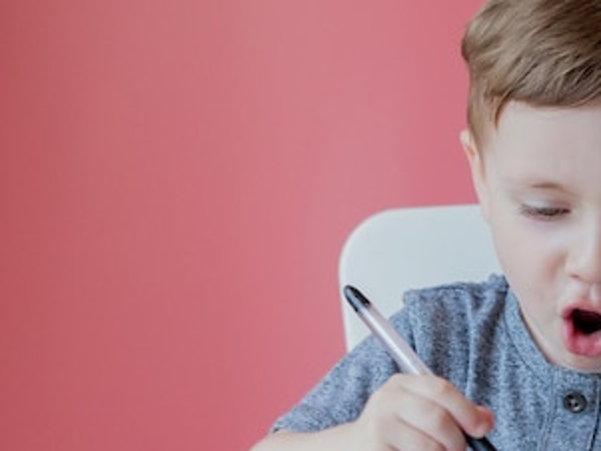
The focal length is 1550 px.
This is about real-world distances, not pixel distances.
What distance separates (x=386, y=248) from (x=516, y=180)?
35 cm

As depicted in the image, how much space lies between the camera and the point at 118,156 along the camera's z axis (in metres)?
1.70

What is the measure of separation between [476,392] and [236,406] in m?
0.63

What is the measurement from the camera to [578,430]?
106 cm

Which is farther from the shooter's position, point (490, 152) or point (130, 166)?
point (130, 166)

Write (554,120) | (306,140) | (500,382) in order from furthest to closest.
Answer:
1. (306,140)
2. (500,382)
3. (554,120)

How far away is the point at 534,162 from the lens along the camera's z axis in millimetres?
919

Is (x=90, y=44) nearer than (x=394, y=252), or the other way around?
(x=394, y=252)

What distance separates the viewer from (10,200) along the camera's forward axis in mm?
1710

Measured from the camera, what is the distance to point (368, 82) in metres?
1.67

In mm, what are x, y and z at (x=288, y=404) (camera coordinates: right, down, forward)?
(-13, 194, 1691)

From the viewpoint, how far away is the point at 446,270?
1.27 metres

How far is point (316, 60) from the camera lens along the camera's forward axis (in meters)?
1.69

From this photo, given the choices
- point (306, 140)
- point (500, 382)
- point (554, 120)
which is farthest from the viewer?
point (306, 140)

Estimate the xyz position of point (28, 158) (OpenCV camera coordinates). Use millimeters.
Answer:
(-293, -72, 1710)

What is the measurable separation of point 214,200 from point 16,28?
283mm

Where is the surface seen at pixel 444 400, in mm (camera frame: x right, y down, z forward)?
(77, 94, 828)

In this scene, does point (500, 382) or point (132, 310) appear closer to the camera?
point (500, 382)

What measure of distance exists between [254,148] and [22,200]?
10.1 inches

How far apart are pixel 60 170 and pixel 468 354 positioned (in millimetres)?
714

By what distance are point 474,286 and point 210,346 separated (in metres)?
0.57

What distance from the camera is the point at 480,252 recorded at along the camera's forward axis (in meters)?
1.27

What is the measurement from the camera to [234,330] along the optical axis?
169 centimetres
